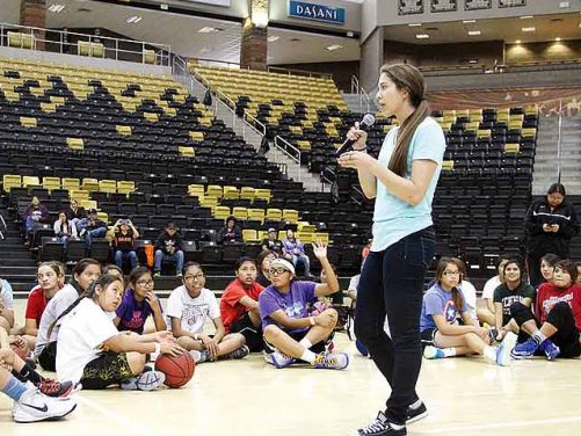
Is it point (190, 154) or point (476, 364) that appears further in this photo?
point (190, 154)

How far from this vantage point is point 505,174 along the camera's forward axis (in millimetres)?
19170

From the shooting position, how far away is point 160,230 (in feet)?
46.7

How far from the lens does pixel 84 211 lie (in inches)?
534

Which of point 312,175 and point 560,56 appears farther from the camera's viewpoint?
point 560,56

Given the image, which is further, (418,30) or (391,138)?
(418,30)

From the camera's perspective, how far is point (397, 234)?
3.21 m

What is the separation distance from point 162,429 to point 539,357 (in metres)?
4.20

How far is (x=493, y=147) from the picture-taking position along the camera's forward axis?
67.4 ft

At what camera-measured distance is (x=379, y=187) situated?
3330 mm

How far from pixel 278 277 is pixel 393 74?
9.38 feet

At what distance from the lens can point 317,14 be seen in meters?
28.0

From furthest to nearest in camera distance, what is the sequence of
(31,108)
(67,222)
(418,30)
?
(418,30), (31,108), (67,222)

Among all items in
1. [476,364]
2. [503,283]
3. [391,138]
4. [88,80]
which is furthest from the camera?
[88,80]

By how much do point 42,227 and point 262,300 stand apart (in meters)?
8.01

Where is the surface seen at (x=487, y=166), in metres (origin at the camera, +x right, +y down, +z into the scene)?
(4.78, -1.25, 19.63)

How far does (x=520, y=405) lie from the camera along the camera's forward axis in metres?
4.40

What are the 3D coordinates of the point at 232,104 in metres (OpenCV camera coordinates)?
(-1.71, -3.33, 23.65)

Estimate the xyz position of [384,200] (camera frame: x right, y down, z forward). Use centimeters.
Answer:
(38, -7, 330)

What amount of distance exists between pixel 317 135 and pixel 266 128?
1526 millimetres

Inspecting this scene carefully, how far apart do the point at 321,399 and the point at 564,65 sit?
79.8ft

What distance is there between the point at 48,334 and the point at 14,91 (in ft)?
52.3

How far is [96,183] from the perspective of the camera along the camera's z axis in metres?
15.8
